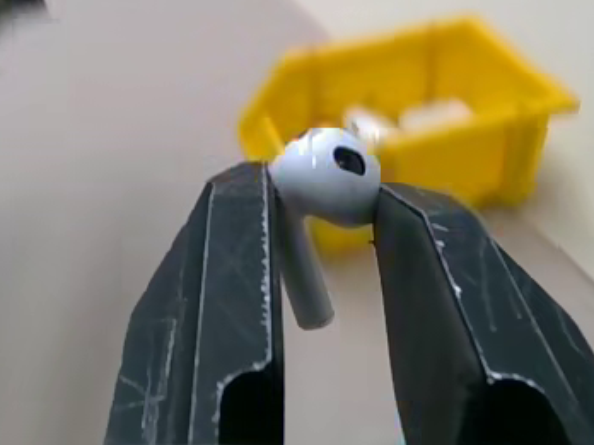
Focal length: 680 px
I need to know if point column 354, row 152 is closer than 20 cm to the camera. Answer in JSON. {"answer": true}
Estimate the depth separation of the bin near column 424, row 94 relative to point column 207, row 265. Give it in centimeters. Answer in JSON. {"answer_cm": 37.8}
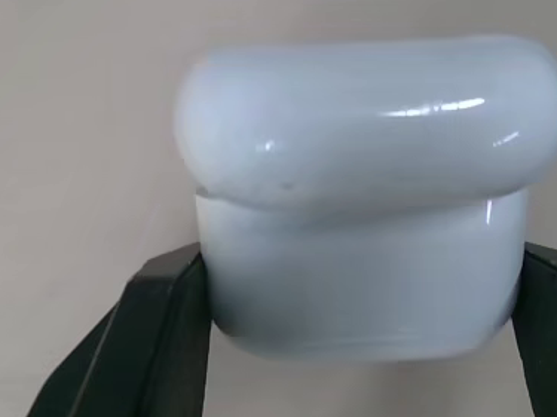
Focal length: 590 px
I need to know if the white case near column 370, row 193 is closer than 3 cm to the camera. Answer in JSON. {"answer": false}
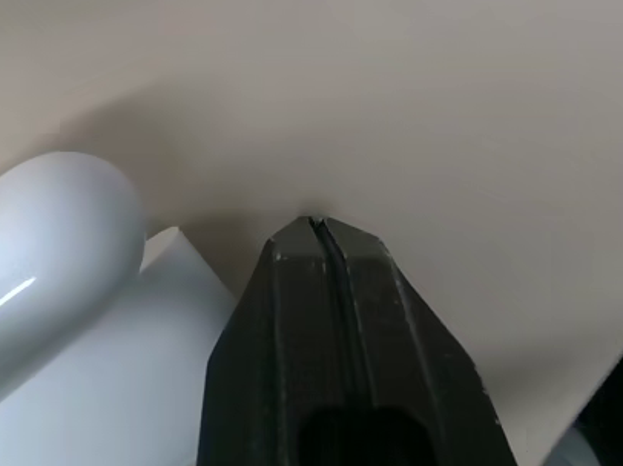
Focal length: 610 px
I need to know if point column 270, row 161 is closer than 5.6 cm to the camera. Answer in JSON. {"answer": false}
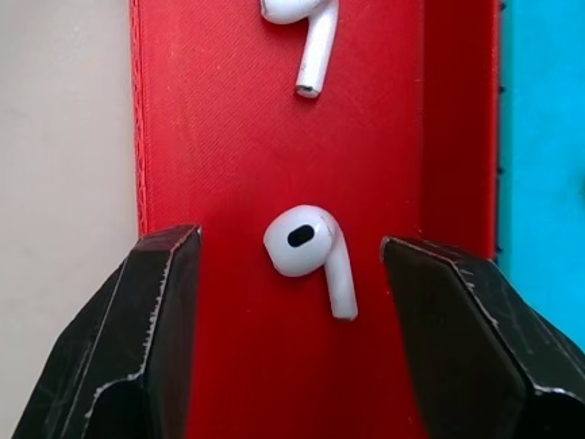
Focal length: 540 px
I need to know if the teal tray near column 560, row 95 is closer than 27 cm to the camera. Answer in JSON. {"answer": true}
